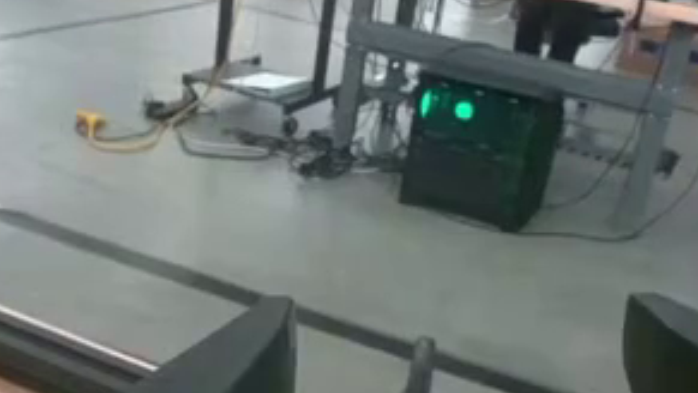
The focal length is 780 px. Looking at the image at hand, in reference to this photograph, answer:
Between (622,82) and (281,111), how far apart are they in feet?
4.892

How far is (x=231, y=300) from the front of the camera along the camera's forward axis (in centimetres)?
208.7

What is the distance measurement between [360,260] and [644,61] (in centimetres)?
131.7

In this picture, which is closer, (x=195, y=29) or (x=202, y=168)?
(x=202, y=168)

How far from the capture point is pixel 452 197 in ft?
9.254

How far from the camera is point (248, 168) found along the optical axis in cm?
296.0

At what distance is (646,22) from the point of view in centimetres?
256.6

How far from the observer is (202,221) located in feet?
8.199

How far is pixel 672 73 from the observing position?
2.648 meters

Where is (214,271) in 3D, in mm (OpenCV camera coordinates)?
(-375, 213, 2223)

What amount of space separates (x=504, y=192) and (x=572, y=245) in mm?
304

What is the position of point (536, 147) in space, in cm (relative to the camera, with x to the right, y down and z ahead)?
(65.4, -17.2, 268.1)

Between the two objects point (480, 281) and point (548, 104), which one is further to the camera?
point (548, 104)

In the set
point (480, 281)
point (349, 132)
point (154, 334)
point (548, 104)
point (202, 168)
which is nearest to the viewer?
point (154, 334)

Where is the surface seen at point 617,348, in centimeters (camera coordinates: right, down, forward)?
(74.8, 42.2, 212.7)

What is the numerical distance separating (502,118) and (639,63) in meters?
0.605

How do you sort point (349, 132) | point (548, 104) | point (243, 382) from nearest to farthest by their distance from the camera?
point (243, 382) < point (548, 104) < point (349, 132)

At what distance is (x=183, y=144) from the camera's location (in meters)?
3.067

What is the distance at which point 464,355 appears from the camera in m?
1.990

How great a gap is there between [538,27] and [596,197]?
744 millimetres

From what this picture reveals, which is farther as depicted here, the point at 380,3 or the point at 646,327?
the point at 380,3

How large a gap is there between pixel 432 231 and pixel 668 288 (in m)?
0.797

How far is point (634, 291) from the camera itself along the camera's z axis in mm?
2472
